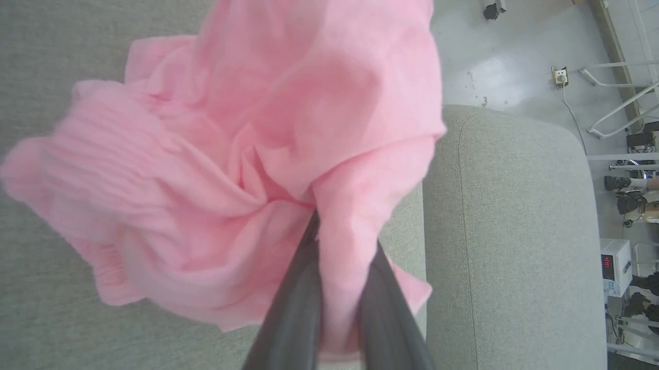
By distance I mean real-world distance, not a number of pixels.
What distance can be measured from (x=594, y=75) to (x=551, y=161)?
2.074 meters

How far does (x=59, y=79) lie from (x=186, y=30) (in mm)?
67

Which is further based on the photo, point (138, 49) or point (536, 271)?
point (536, 271)

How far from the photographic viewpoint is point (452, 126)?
1.111 feet

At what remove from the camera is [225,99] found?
0.105m

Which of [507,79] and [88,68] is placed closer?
[88,68]

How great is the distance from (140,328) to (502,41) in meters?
1.515

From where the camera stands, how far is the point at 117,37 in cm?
12.6

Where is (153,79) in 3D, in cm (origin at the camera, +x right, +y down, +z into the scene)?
(-7.6, -4.5, 10.8)

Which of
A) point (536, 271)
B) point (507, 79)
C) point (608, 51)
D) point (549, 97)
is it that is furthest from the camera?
point (608, 51)

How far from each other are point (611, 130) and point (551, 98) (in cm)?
83.9

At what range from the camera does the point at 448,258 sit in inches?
12.33

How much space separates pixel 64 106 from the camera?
4.46 inches

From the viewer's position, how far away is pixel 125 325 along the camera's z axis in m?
0.119

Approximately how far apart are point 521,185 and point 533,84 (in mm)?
1245

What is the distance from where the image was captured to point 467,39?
0.985 metres

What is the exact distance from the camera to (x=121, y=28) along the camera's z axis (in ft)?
0.418

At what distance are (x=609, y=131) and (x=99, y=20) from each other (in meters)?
2.542

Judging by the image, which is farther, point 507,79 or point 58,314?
point 507,79

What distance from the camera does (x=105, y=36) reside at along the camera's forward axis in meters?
0.124

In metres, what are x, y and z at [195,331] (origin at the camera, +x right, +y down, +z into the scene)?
(-0.072, 0.080, 0.135)

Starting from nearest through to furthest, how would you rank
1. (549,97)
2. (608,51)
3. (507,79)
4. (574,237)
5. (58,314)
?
(58,314)
(574,237)
(507,79)
(549,97)
(608,51)

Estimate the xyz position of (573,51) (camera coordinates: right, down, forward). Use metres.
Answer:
(1.545, -0.842, 1.534)
